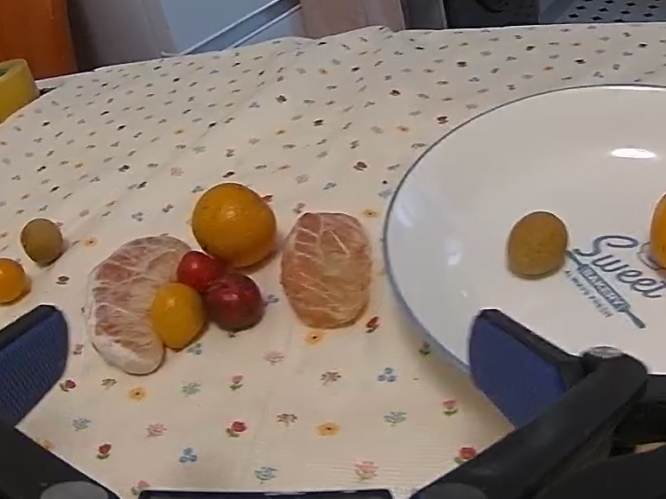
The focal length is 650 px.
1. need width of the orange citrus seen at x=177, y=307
2.7 cm
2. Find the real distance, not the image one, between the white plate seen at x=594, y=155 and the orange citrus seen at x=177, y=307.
21.4 cm
